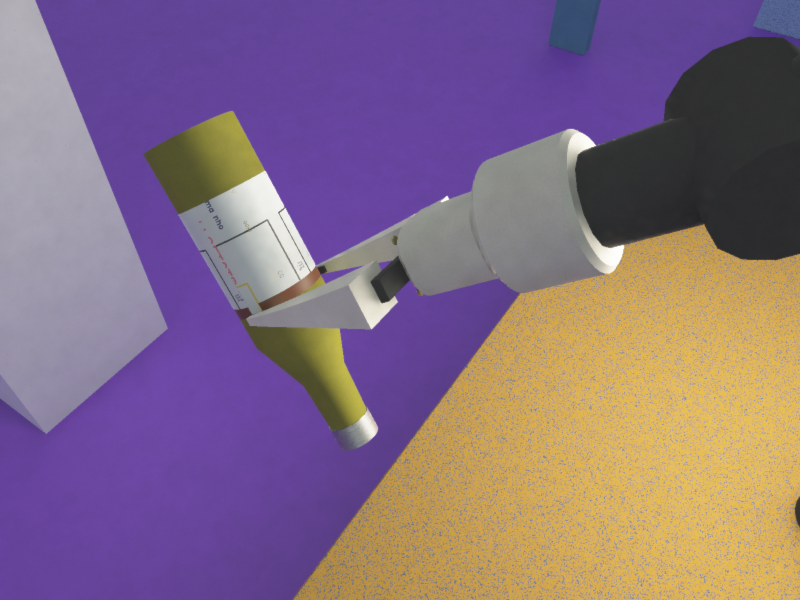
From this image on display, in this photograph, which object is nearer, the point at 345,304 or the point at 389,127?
the point at 345,304

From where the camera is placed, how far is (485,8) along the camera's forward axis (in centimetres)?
279.3

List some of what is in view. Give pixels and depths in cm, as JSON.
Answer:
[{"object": "bottle", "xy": [258, 260], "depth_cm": 40.4}]

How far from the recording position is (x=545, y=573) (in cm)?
68.0

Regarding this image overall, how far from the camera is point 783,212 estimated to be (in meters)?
0.254

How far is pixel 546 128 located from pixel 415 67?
57.3 centimetres

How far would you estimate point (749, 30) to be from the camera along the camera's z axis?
269.0 centimetres

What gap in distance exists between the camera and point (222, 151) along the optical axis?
390 millimetres

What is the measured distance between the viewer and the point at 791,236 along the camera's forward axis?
0.263 m

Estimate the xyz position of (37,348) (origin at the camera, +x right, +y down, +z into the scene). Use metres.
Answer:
(-0.726, 0.097, 1.346)

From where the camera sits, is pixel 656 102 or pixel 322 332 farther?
pixel 656 102

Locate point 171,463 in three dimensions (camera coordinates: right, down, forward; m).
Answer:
(-0.486, 0.348, 1.430)

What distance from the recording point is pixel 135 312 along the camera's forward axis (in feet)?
5.057

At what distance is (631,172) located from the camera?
28.0cm

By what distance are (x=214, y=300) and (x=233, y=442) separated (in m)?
0.424

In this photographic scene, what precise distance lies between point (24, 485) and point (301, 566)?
2.009 ft

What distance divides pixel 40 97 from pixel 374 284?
1033mm

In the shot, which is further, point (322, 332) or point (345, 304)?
point (322, 332)
